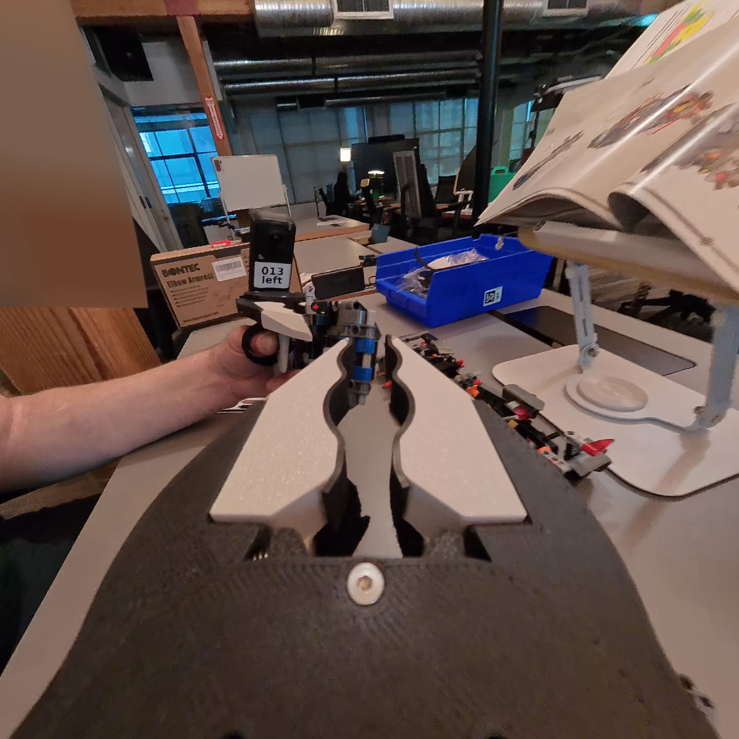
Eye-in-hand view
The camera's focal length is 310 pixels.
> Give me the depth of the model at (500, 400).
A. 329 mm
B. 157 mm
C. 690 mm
A
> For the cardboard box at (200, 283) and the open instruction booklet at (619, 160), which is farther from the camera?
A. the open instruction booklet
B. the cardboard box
B
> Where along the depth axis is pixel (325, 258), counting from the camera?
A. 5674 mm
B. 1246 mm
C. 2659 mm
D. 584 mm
B
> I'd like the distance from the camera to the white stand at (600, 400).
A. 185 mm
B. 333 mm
B
